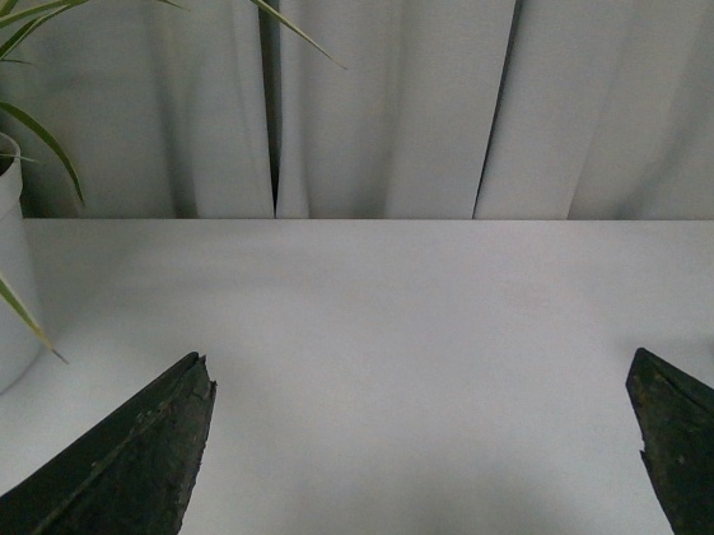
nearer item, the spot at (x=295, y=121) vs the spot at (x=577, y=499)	the spot at (x=577, y=499)
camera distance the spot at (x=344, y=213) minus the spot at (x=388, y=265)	74 millimetres
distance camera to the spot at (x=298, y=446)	301 millimetres
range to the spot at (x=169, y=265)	452 millimetres
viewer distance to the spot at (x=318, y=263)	470 millimetres
